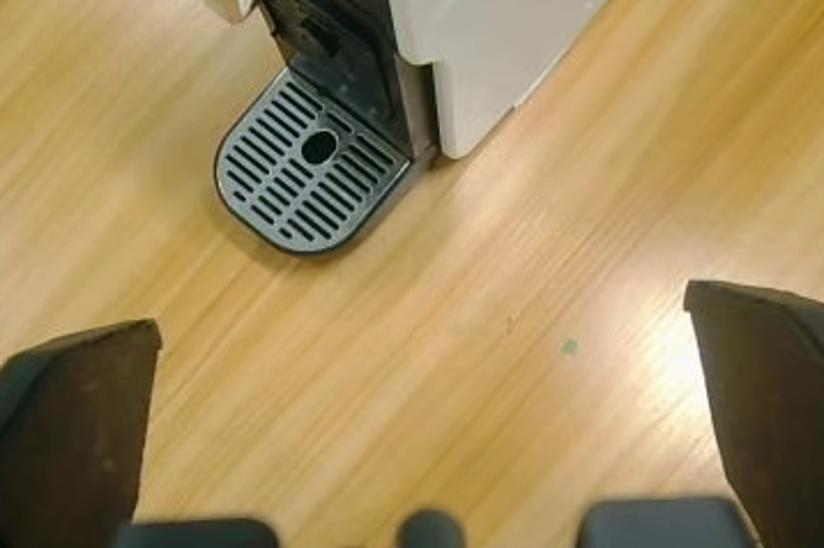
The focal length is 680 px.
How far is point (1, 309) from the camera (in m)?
0.364
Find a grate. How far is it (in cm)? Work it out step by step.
Location: (307, 173)
Endpoints: (242, 121), (366, 223)
Apparent size = sqrt((366 - 242)**2 + (223 - 121)**2) = 161 px
Actual size ~ 8.3 cm
Depth = focal length * actual size / apparent size = 680 * 8.3 / 161 = 35.1 cm
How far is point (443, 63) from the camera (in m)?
0.262
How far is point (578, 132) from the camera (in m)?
0.356
